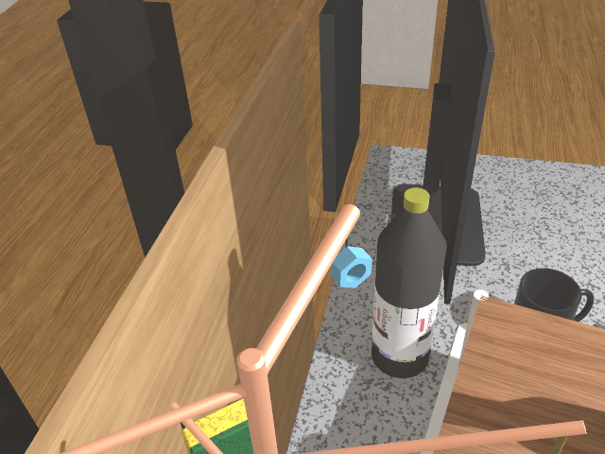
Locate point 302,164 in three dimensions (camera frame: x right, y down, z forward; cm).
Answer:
(0.1, -14.8, 142.0)

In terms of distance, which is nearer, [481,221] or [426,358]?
[426,358]

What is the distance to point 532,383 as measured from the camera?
0.70 metres

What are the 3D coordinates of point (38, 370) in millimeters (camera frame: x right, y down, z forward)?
(-849, 460, 1943)

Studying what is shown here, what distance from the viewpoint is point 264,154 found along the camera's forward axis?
1.09m

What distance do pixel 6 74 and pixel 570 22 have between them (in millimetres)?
3439

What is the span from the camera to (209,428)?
50.9 cm

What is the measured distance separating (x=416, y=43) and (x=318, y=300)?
5.242 feet

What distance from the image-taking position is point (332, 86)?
210.0 centimetres

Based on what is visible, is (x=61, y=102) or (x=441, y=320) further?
(x=61, y=102)

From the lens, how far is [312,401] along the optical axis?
87.5 centimetres

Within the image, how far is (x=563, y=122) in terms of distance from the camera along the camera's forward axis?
291.1 centimetres

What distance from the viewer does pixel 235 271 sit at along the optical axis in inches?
39.87

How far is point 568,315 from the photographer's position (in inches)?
33.32

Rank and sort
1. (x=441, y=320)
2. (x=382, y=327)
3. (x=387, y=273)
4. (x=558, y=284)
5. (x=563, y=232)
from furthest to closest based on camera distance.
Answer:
(x=563, y=232)
(x=441, y=320)
(x=558, y=284)
(x=382, y=327)
(x=387, y=273)

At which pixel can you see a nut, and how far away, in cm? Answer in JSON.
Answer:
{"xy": [347, 262], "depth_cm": 41.3}

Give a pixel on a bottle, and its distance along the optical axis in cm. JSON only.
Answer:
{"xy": [406, 288], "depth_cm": 77.1}

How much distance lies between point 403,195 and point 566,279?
0.40 meters

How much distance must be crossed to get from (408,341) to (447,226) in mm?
178
